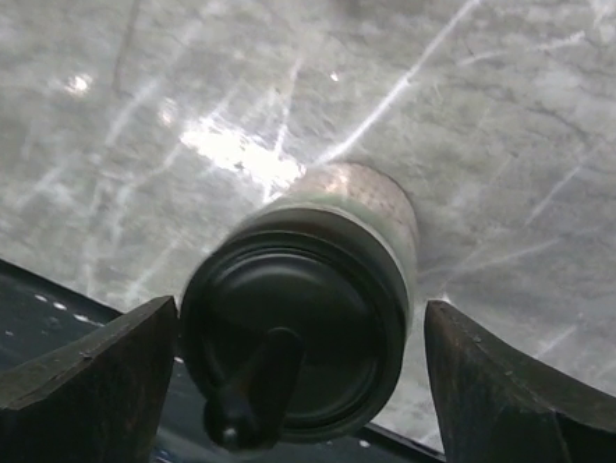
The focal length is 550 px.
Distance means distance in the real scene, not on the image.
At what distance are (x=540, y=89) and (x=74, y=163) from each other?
21.1 centimetres

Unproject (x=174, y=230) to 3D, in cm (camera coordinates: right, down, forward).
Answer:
(-6.4, 0.0, 26.3)

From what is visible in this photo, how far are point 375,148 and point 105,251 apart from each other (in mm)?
144

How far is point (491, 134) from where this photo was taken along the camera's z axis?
0.221m

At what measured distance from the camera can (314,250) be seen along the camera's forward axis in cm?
13.2

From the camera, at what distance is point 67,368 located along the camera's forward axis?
0.094 m

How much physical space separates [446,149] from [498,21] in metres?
0.052

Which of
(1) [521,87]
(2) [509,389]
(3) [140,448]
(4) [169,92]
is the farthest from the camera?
(4) [169,92]

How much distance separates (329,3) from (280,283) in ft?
0.449

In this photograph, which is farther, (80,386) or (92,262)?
(92,262)

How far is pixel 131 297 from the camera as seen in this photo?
279 millimetres

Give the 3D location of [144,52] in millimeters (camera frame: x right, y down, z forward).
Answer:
(-72, -79, 243)

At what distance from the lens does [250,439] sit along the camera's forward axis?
0.343ft

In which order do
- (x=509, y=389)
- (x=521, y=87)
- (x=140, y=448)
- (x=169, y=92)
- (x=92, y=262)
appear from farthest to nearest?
(x=92, y=262) > (x=169, y=92) > (x=521, y=87) > (x=140, y=448) > (x=509, y=389)

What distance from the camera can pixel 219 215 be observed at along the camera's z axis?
0.840 feet

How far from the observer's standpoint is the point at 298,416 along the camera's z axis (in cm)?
14.3

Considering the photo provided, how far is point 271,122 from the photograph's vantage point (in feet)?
0.784

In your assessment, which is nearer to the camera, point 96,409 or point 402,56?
point 96,409

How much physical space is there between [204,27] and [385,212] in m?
0.118

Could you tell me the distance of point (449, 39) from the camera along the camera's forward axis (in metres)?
0.215

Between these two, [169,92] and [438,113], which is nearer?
[438,113]

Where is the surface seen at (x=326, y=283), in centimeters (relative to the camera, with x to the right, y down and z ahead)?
(0.5, 1.3, 13.1)
